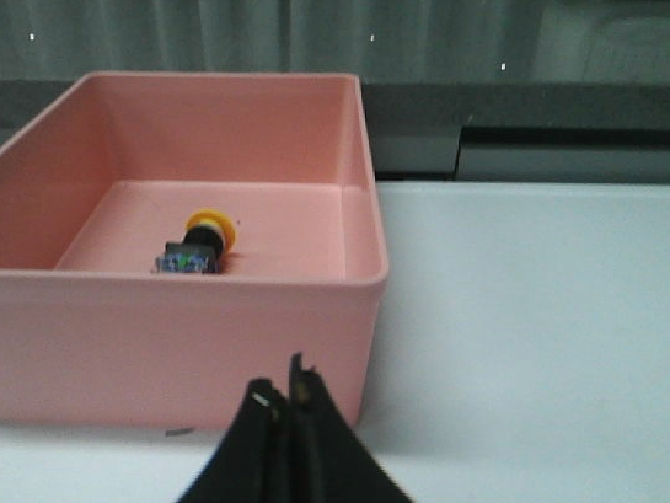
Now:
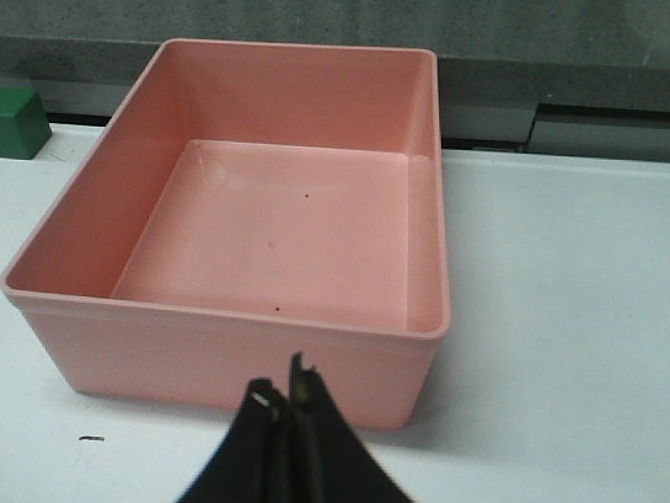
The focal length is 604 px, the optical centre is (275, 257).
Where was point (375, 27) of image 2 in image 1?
[299, 66]
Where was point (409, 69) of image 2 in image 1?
[335, 94]
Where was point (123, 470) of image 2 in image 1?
[18, 502]
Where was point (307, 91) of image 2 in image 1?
[235, 122]
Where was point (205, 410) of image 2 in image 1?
[126, 431]
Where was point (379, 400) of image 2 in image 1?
hidden
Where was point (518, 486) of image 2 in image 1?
[485, 482]
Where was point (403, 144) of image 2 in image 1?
[335, 174]
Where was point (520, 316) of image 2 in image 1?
[467, 318]
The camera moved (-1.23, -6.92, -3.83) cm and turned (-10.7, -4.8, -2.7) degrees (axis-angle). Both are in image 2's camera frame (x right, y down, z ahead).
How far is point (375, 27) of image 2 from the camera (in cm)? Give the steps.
In image 1: (299, 66)
Lens distortion: small
With the camera's turn undone = (299, 66) rotated by (10.7, 4.8, 2.7) degrees = (367, -67)
Parallax in y = -67 − 27 = -94 px
Pixels from centre = -67 − 257 = -324 px
Depth = (focal length × move down − pixels from centre × move ahead) ÷ parallax = (604 × (-6.92) − (-324) × (-3.83)) ÷ (-94) = (-4179.68 − 1240.92) ÷ (-94) = -5420.6 ÷ (-94) = 57.7 cm
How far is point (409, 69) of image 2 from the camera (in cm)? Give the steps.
In image 1: (335, 94)
Lens distortion: small
With the camera's turn undone = (335, 94) rotated by (10.7, 4.8, 2.7) degrees = (404, -34)
Parallax in y = -34 − 69 = -103 px
Pixels from centre = -34 − 257 = -291 px
Depth = (focal length × move down − pixels from centre × move ahead) ÷ parallax = (604 × (-6.92) − (-291) × (-3.83)) ÷ (-103) = (-4179.68 − 1114.53) ÷ (-103) = -5294.21 ÷ (-103) = 51.4 cm
